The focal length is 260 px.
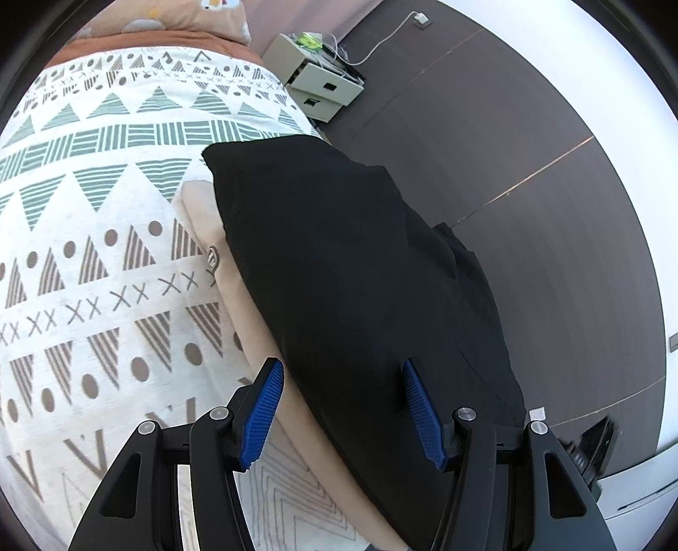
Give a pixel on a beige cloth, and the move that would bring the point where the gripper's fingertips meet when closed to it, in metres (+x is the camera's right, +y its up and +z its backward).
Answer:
(254, 322), offset (-0.063, 0.014, -0.057)

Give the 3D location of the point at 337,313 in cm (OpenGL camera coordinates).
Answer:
(-0.1, -1.0, -13.4)

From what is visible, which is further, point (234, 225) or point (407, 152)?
point (407, 152)

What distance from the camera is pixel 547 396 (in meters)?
0.927

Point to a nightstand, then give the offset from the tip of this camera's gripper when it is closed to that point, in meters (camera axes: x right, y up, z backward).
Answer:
[318,85], offset (-0.100, 1.025, -0.811)

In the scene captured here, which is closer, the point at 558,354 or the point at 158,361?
the point at 158,361

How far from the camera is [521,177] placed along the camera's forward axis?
797 mm

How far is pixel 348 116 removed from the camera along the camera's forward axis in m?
1.211

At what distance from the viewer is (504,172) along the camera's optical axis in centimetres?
83.8

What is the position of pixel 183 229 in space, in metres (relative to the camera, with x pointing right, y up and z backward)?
(-0.146, 0.061, -0.208)

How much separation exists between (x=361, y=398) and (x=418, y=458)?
50mm

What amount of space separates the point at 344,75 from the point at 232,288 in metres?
1.322

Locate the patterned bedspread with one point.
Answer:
(93, 221)

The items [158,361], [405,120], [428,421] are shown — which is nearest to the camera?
[428,421]

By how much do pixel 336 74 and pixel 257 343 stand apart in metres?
1.311

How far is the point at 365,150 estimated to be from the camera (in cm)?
123.0

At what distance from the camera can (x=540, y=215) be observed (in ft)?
2.600

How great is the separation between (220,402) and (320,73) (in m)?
1.301

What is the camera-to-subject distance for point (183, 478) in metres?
0.124

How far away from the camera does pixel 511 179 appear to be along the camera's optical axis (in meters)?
0.829
